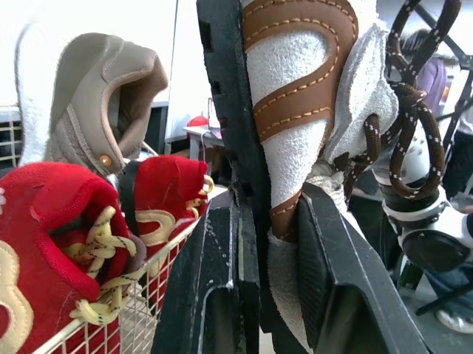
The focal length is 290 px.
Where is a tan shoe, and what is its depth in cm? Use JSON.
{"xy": [104, 96], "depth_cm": 21.8}
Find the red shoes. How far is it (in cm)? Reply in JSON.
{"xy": [44, 221], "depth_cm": 13.7}
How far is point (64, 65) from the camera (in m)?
0.225
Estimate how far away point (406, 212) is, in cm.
30.3
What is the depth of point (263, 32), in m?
0.070
